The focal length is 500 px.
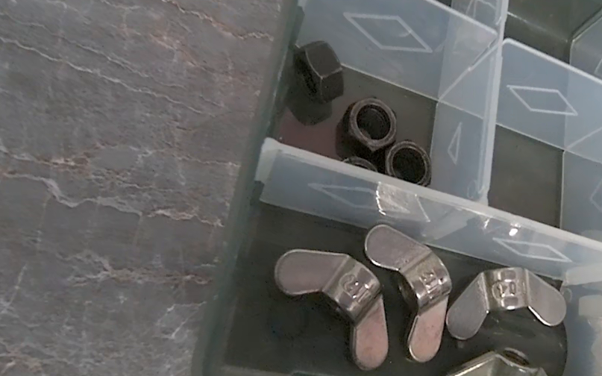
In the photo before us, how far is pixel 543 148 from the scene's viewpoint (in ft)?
0.77

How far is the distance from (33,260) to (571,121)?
21.6cm

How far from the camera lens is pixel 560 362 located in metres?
0.20

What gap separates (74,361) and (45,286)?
0.081 feet

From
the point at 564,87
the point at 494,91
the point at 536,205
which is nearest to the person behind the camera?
the point at 494,91

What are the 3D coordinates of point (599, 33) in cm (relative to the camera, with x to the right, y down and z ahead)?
(15.0, -7.3, 22.9)

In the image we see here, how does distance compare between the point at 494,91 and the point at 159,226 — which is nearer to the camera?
the point at 494,91

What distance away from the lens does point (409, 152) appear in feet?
0.68

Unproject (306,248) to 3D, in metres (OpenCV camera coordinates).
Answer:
(0.004, 0.022, 0.197)

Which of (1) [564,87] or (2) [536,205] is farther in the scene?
(2) [536,205]

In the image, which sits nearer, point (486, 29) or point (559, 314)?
point (486, 29)

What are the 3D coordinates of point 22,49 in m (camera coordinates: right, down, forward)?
(-0.094, -0.044, 0.205)

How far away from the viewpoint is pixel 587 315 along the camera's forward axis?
0.19 m

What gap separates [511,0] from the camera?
244 millimetres

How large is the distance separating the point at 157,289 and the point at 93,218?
32mm

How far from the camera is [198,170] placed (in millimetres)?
204

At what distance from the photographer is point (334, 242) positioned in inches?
7.80

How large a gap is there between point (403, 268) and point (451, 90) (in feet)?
0.25

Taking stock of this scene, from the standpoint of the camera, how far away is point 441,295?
0.619 feet

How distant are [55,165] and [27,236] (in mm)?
24

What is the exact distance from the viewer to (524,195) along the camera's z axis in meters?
0.23

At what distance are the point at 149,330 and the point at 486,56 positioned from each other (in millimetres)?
151

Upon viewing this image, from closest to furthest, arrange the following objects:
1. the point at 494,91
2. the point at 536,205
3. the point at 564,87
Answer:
the point at 494,91 → the point at 564,87 → the point at 536,205
